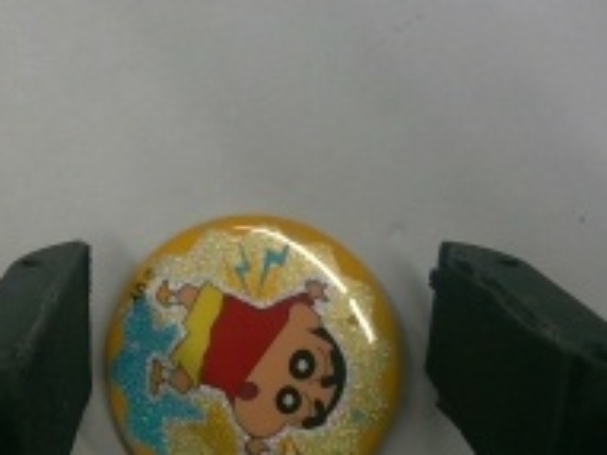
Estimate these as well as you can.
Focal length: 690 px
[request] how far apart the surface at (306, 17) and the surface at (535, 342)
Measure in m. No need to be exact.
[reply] 0.07 m
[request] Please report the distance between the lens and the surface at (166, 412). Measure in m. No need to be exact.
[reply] 0.09 m
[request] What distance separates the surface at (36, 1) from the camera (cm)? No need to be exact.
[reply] 11 cm
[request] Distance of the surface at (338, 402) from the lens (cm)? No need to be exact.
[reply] 9 cm
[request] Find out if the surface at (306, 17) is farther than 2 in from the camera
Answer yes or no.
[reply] Yes
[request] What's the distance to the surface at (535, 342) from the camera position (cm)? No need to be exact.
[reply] 7 cm
